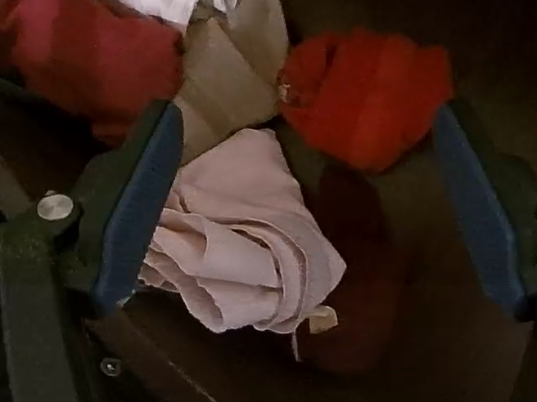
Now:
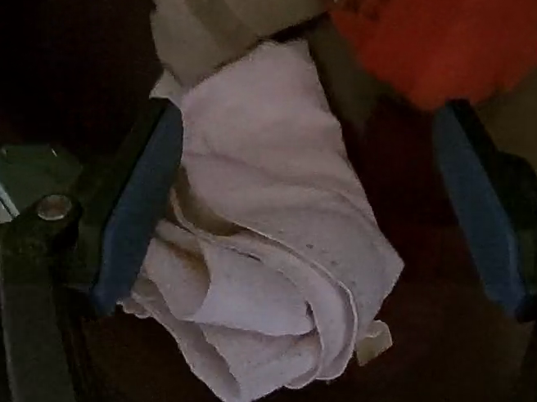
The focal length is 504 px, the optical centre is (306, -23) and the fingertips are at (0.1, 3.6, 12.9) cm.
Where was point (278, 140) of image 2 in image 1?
[254, 191]
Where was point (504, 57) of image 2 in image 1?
[408, 121]
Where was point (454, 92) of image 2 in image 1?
[374, 149]
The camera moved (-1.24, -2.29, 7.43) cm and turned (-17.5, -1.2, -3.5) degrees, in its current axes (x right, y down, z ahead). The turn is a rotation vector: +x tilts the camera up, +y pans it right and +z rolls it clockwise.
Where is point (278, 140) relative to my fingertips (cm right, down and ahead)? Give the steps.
Same point in image 1: (254, 191)
Lens distortion: too large to triangulate
Depth by eye: about 13.0 cm
Right of the camera: about -0.7 cm
Down from the camera: about 4.4 cm
From the fingertips = (right, down, depth) - fingertips = (-0.7, 4.4, 13.0) - (0.1, 3.6, 12.9) = (-0.8, 0.8, 0.1) cm
Is that point where the fingertips would close? yes
